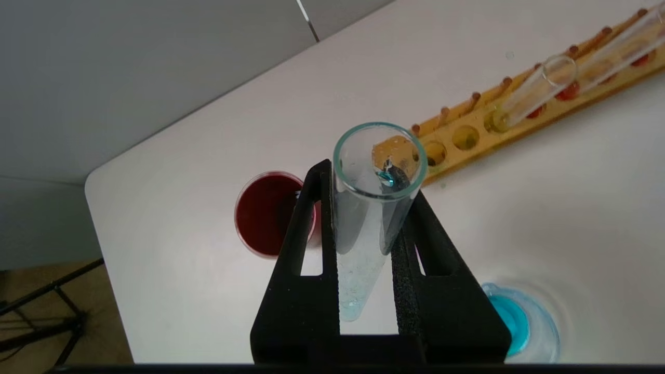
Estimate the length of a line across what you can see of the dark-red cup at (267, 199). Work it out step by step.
Physical size ≈ 8.0 cm
Edge pixels: (249, 250), (277, 171)
Size in pixels = √((277 - 249)² + (250 - 171)²) = 84 px
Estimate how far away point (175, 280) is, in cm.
43.1
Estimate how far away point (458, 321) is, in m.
0.07
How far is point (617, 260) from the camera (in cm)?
33.0
